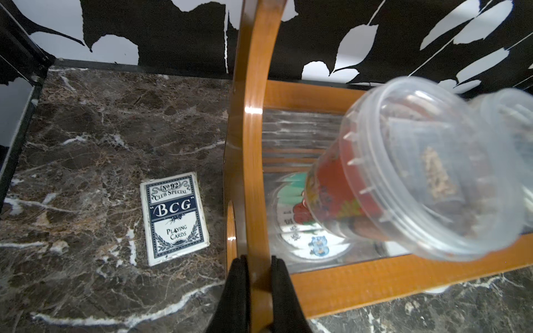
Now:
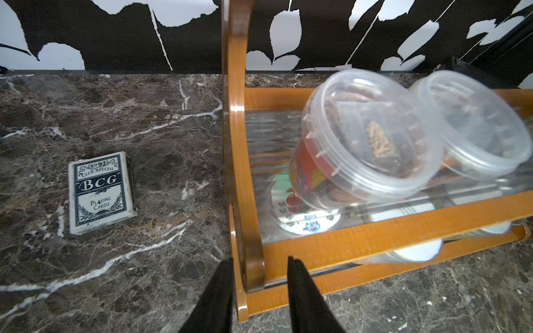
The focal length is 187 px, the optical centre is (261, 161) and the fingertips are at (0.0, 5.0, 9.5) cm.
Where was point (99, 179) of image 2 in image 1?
[173, 204]
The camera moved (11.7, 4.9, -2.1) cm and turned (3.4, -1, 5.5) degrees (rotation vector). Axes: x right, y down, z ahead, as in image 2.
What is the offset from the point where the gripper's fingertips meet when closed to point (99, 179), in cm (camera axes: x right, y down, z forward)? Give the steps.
Same point in image 1: (173, 204)
Lens distortion: small
Without the rotation = (173, 204) rotated by (-3.4, 1, -5.5) degrees = (181, 224)
Disparity in x = 181 - 99 = 82 px
Pixels from centre = 181 - 261 = -80 px
Depth = (focal length * move right - pixels from centre * move ahead) / disparity = (187 * 11.7 - (-80) * (-2.1)) / 82 = (2187.9 - 168) / 82 = 2019.9 / 82 = 24.6 cm
Right of the camera = (x - centre x) * depth / focal length = (99 - 261) * 24.6 / 187 = -21.3 cm
Down from the camera = (y - centre y) * depth / focal length = (179 - 161) * 24.6 / 187 = 2.4 cm
Offset = (right, down, depth) - fingertips = (-21.3, 2.4, 24.6) - (0.0, 5.0, 9.5) = (-21.3, -2.6, 15.1) cm
Would closing now pinch that exact spot? no
